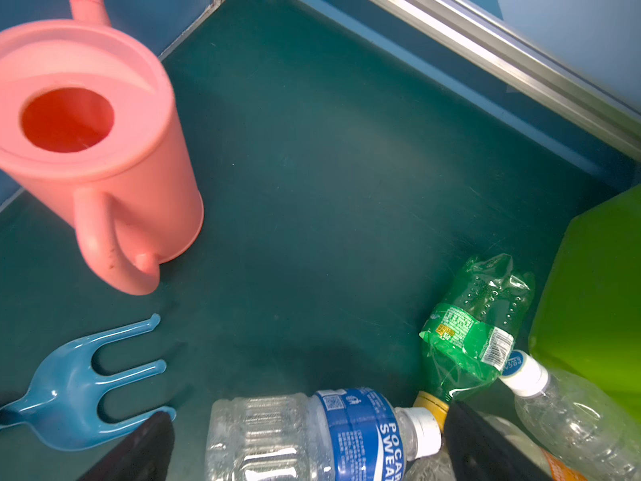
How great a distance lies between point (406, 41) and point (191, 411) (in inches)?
17.97

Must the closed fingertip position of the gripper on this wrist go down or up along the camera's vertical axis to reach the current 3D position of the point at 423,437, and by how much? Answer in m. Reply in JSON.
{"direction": "down", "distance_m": 0.071}

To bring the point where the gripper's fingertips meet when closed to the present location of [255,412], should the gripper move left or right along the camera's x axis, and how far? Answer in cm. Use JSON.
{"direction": "left", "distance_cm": 3.4}

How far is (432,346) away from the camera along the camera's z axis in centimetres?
23.8

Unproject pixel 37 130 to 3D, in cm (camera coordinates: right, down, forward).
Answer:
(-14.2, -5.1, 13.1)

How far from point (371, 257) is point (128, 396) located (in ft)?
0.764

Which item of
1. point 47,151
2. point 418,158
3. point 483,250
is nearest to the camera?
point 47,151

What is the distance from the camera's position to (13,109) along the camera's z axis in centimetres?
12.2

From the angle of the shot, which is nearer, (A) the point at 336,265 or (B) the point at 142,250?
(B) the point at 142,250

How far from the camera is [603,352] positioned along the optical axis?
0.226m

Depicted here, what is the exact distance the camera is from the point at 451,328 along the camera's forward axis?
238 mm

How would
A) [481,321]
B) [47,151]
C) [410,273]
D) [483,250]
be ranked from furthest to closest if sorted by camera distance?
[483,250] > [410,273] > [481,321] > [47,151]

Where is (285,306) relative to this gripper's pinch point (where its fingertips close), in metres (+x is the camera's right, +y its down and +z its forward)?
(-0.025, -0.003, 0.148)

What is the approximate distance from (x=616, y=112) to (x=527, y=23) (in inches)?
5.08

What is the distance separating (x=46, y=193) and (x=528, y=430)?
376 mm

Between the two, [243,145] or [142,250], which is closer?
[142,250]

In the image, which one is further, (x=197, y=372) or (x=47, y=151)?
(x=197, y=372)

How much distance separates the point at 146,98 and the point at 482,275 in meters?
0.282

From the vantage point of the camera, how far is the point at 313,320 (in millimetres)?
238

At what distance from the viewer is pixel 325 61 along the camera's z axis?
365mm

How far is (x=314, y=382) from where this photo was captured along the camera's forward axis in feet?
0.719

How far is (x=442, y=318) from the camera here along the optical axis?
243 mm

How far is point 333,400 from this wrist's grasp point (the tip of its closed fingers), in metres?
0.097

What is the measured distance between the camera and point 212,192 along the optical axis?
0.850 ft

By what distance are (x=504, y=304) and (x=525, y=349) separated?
87 millimetres

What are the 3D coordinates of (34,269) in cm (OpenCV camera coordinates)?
(-22.5, 2.1, 19.6)

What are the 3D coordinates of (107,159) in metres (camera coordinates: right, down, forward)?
(-0.101, -0.036, 0.125)
